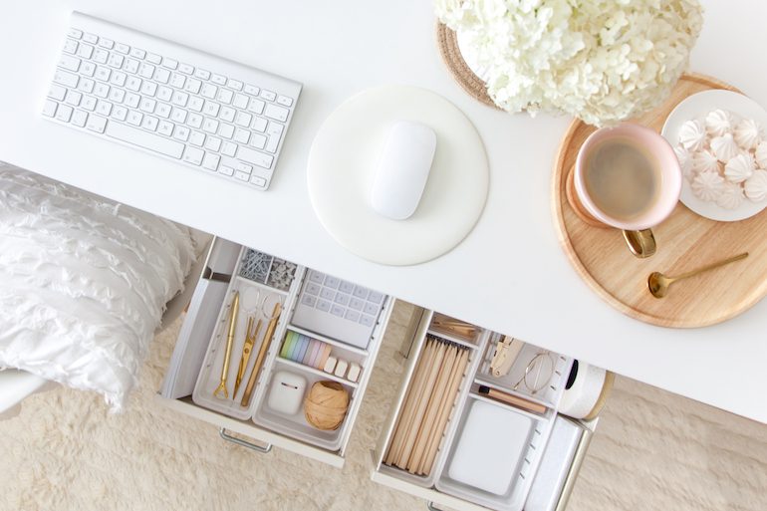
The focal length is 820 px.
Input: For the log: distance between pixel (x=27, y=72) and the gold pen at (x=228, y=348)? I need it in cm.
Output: 46.9
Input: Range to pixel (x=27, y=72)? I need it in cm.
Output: 89.0
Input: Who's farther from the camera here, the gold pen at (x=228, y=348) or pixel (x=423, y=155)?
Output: gold pen at (x=228, y=348)
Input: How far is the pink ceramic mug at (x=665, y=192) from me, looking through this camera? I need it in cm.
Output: 84.5
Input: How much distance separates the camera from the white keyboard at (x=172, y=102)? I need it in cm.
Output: 88.3
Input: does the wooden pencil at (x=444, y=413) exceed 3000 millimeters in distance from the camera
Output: No
